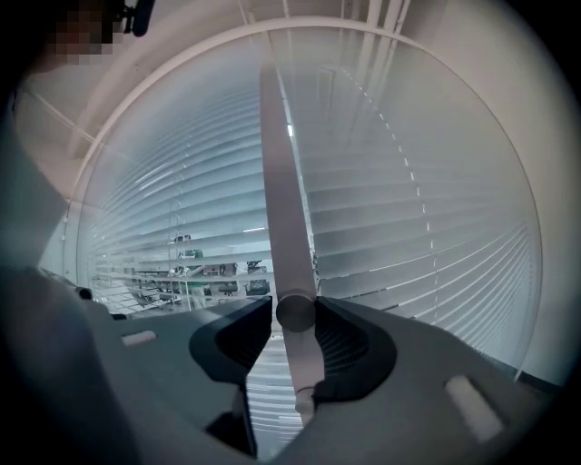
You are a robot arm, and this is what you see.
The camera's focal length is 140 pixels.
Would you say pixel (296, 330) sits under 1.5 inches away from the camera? no
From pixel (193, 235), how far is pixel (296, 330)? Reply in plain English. Straight line: 7.0 inches.
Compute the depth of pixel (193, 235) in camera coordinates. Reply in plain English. Approximately 6.8 inches.
